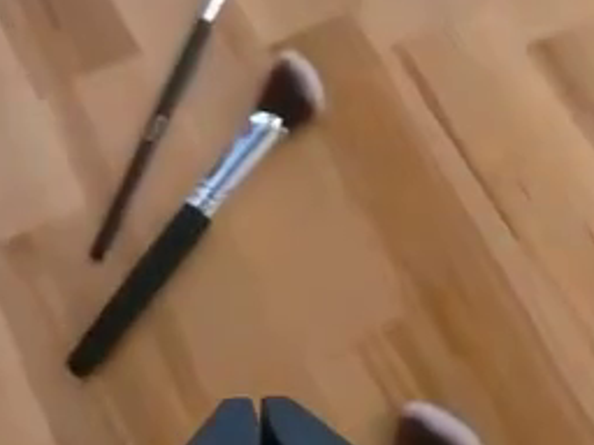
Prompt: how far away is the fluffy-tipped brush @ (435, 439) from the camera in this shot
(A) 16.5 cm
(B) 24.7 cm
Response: B

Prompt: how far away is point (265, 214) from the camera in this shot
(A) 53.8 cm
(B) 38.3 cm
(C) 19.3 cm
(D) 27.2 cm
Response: D

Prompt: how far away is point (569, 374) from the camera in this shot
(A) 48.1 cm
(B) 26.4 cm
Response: B

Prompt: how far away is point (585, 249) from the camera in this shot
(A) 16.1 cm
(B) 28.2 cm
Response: B

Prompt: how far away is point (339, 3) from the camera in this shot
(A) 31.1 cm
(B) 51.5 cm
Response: A

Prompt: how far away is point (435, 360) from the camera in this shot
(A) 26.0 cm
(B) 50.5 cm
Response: A

